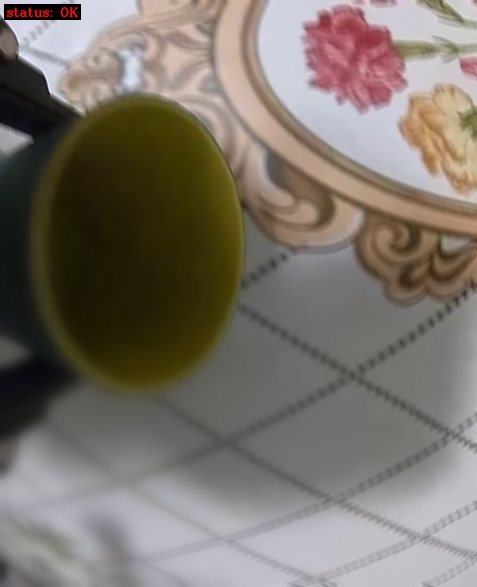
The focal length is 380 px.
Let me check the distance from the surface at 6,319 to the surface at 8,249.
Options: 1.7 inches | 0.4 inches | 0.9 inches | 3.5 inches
0.9 inches
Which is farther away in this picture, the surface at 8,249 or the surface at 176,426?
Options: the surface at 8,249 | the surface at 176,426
the surface at 176,426
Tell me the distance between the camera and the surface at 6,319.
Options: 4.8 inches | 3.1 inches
3.1 inches
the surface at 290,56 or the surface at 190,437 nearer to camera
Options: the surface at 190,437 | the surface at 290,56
the surface at 290,56
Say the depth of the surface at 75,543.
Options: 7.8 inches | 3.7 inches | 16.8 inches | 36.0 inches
7.8 inches
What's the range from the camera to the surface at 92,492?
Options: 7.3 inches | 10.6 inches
7.3 inches
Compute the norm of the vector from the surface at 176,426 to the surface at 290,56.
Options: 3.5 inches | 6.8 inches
6.8 inches
